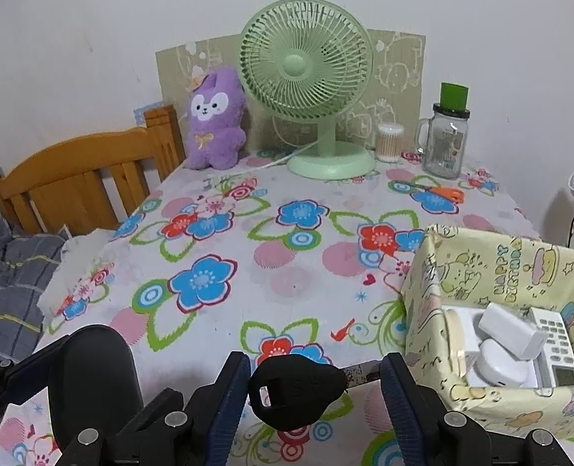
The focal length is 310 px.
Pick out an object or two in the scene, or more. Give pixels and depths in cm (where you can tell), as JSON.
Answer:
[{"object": "green fan", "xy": [305, 66], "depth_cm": 40.0}, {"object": "white remote", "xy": [555, 347], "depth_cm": 18.8}, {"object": "black-headed key", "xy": [293, 393], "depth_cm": 10.6}, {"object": "purple plush toy", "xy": [216, 118], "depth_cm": 58.8}, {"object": "glass jar", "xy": [442, 145]}, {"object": "table", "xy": [298, 261], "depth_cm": 36.5}]

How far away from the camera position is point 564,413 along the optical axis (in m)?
0.097

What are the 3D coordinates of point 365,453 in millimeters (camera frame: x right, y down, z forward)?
(55, 159, 177)

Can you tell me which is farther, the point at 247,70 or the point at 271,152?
the point at 271,152

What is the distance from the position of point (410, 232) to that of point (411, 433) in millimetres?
360

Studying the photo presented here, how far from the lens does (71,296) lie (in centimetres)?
35.5

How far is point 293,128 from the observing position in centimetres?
67.8

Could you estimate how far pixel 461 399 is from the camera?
0.116 metres

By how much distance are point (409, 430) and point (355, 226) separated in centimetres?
35.8

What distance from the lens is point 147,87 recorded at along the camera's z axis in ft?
2.127

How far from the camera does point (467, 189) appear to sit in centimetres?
49.9

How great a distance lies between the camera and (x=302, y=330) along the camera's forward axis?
11.01 inches

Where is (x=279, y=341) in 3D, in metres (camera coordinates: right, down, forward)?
(-0.008, 0.099, 0.272)

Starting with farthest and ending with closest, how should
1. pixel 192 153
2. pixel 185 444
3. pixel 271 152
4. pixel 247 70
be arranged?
pixel 271 152, pixel 192 153, pixel 247 70, pixel 185 444

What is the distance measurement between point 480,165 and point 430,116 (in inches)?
6.35

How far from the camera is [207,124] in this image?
23.26 inches

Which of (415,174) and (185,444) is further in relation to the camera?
(415,174)

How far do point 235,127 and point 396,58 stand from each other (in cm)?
36.7
